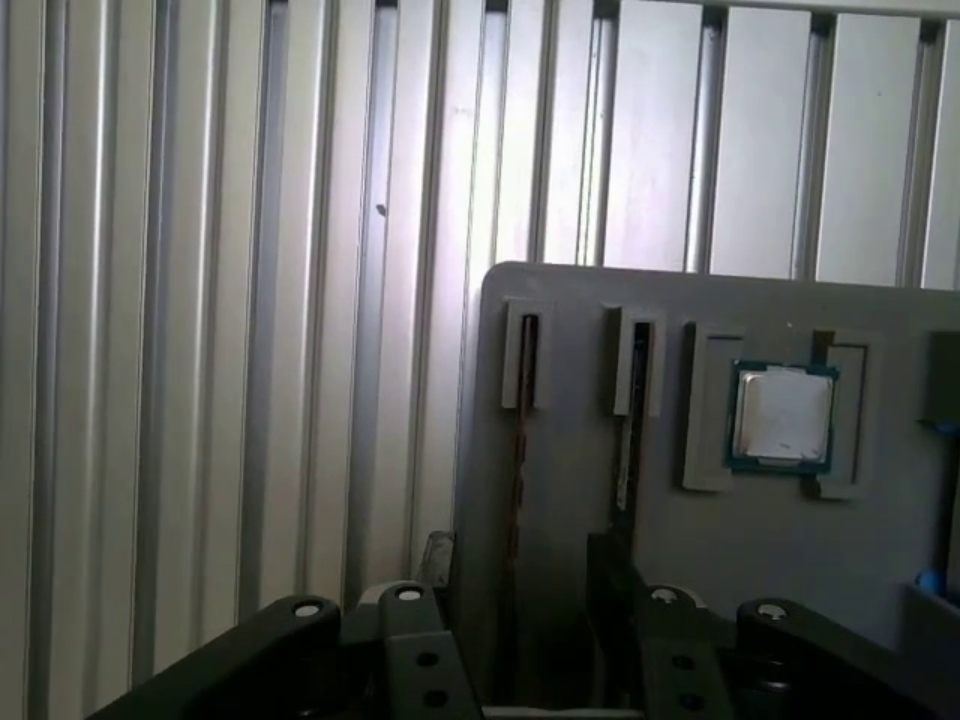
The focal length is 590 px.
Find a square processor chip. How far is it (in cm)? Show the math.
Pixel: (782, 404)
Edges: (778, 471), (785, 365)
Apparent size = √((785 − 778)² + (471 − 365)²) = 106 px
True size ≈ 3.6 cm
Distance = focal length × true size ÷ apparent size = 590 × 3.6 ÷ 106 = 20.0 cm
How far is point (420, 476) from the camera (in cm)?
21.8
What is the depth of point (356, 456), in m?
0.218
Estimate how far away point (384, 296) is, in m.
0.215
